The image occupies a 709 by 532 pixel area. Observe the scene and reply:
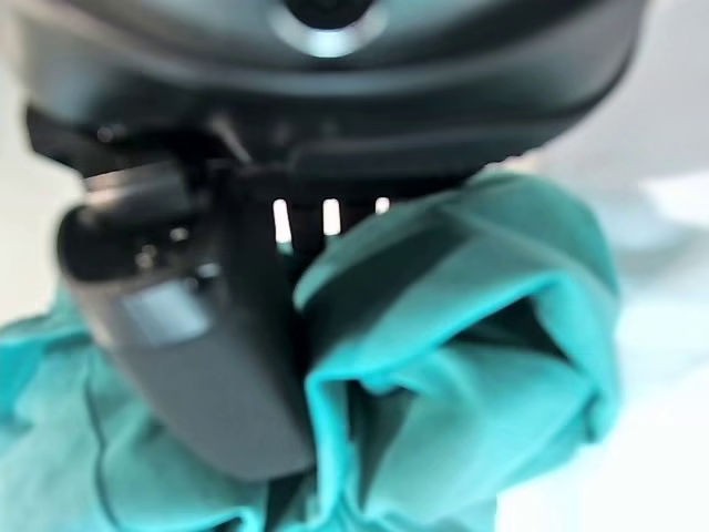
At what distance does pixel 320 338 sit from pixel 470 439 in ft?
0.147

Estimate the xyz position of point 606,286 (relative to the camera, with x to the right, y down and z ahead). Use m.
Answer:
(0.067, 0.002, 0.089)

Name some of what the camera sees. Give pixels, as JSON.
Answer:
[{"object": "teal garment", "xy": [465, 366]}]

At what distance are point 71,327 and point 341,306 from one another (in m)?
0.086

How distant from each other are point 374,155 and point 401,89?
1.2cm

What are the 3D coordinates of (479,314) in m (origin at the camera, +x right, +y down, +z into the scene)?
(0.028, 0.008, 0.074)

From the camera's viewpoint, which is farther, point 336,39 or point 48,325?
point 48,325

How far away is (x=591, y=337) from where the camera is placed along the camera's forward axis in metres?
0.082

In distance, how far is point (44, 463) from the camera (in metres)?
0.098

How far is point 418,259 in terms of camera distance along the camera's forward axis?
0.085 meters

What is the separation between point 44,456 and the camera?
9.9 centimetres

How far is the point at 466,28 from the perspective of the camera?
47mm

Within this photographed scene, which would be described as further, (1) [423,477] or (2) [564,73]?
(1) [423,477]

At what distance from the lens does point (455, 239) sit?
0.085m

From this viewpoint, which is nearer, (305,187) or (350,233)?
(305,187)

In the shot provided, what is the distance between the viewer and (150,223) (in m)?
0.060

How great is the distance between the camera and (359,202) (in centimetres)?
9.8

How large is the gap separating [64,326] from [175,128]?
8.5 cm
